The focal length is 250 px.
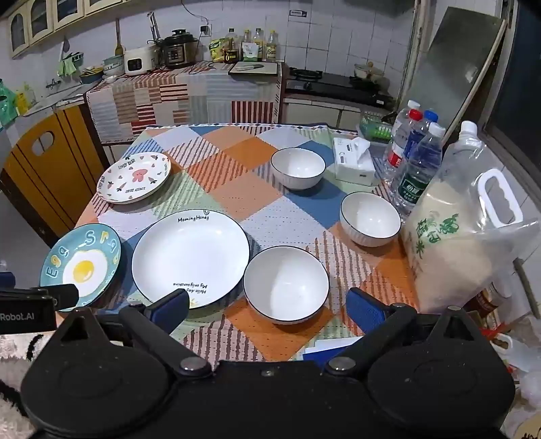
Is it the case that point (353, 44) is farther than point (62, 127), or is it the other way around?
point (353, 44)

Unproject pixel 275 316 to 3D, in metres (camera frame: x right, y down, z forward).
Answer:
(0.013, 0.120, 0.354)

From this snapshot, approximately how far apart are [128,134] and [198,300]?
1635 mm

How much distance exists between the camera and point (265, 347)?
1.078 feet

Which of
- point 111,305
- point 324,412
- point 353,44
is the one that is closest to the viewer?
point 324,412

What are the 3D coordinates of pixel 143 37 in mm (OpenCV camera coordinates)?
(-916, -1467, 1276)

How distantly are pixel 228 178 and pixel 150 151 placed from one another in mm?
291

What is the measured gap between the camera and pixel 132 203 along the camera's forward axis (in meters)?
0.52

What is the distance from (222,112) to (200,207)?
114.2 cm

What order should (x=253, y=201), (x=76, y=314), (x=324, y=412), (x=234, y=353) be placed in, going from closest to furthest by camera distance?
(x=324, y=412), (x=76, y=314), (x=234, y=353), (x=253, y=201)

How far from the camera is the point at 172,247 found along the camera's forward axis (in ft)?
1.42

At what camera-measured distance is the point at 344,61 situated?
145.0cm

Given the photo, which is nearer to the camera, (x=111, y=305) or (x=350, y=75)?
(x=111, y=305)

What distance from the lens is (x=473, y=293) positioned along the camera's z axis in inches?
10.66

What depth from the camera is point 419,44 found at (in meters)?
0.82

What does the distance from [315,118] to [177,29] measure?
1.21m

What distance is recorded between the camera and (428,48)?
828mm

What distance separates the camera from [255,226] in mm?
482

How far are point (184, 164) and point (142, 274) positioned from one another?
1.134ft

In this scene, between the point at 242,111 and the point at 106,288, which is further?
the point at 242,111

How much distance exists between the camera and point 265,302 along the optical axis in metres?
0.37

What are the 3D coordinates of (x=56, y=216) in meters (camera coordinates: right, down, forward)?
(-0.634, -0.055, 0.566)

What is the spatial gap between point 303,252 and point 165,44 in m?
1.72
